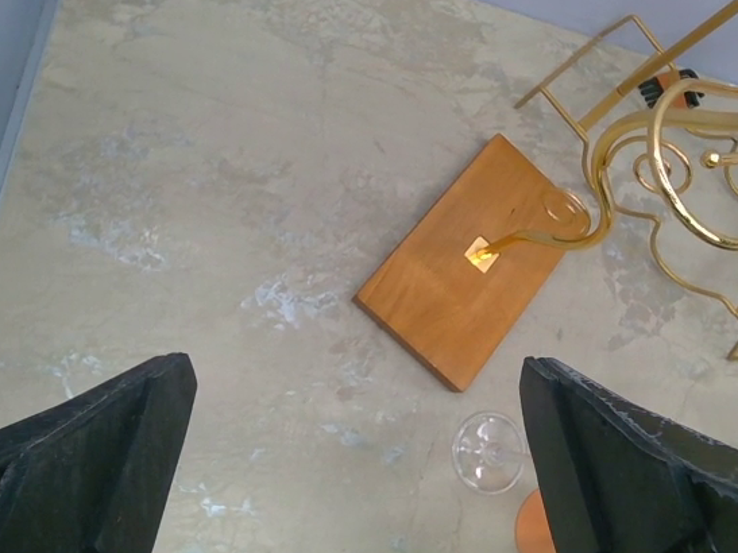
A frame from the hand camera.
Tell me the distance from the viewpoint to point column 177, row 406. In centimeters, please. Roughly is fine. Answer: 14 centimeters
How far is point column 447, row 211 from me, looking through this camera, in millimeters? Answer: 509 millimeters
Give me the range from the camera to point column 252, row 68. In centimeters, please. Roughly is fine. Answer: 51 centimeters
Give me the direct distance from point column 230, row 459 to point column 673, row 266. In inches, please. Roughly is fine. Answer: 18 inches
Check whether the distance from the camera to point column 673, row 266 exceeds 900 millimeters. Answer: No
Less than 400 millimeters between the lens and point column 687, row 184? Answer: No
